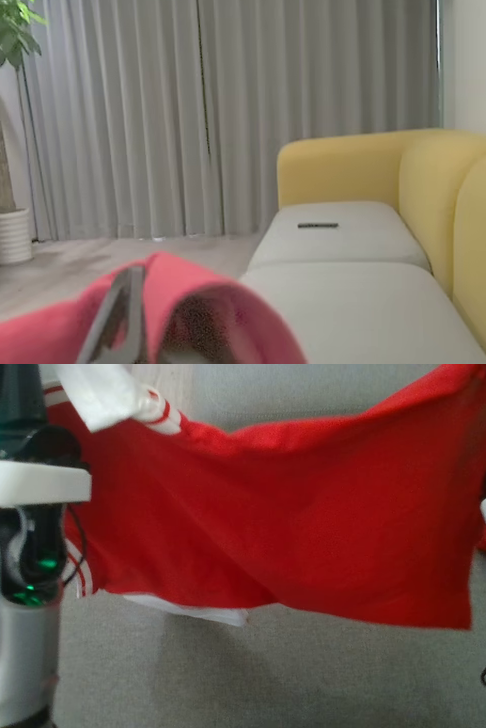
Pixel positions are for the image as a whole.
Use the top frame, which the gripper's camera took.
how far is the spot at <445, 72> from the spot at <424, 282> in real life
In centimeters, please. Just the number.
223.1
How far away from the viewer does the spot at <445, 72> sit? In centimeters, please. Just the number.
338.0
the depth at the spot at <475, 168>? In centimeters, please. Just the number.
150.9
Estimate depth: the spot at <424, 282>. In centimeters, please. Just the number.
145.1
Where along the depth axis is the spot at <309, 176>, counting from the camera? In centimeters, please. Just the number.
296.3
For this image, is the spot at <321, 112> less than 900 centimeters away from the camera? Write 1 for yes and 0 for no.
1
